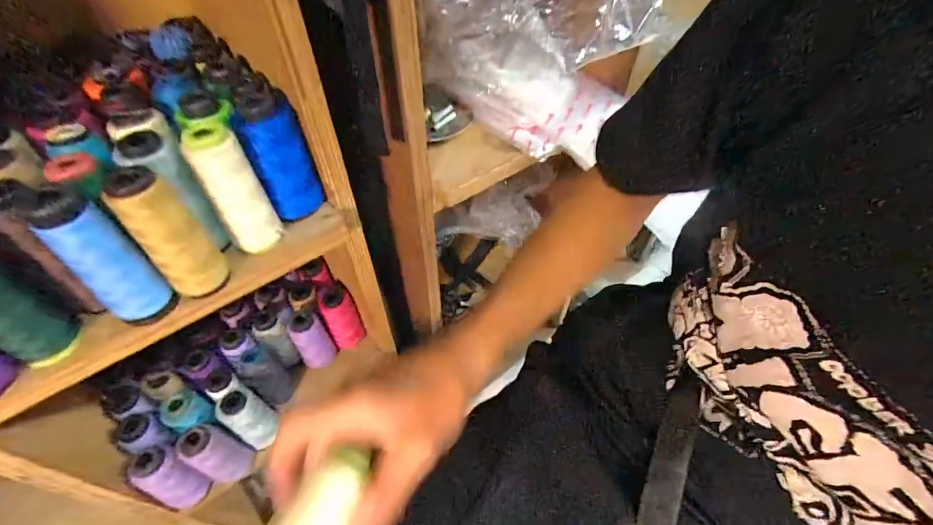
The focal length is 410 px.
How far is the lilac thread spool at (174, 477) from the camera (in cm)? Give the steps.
Endpoints: (136, 455), (197, 504)
Actual span ≈ 9.3 cm
Apparent span = sqrt((197 - 136)^2 + (504 - 455)^2) = 78 px
Distance = focal length * actual span / apparent span = 410 * 9.3 / 78 = 48.9 cm
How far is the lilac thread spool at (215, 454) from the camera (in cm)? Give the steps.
Endpoints: (184, 433), (248, 475)
Actual span ≈ 9.4 cm
Apparent span = sqrt((248 - 184)^2 + (475 - 433)^2) = 77 px
Distance = focal length * actual span / apparent span = 410 * 9.4 / 77 = 50.1 cm
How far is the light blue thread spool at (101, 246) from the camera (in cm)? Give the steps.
Endpoints: (39, 189), (161, 317)
Actual span ≈ 13.0 cm
Apparent span = sqrt((161 - 39)^2 + (317 - 189)^2) = 177 px
Distance = focal length * actual span / apparent span = 410 * 13.0 / 177 = 30.1 cm
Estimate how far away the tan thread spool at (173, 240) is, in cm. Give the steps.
Endpoints: (117, 168), (216, 291)
Actual span ≈ 12.2 cm
Apparent span = sqrt((216 - 117)^2 + (291 - 168)^2) = 158 px
Distance = focal length * actual span / apparent span = 410 * 12.2 / 158 = 31.7 cm
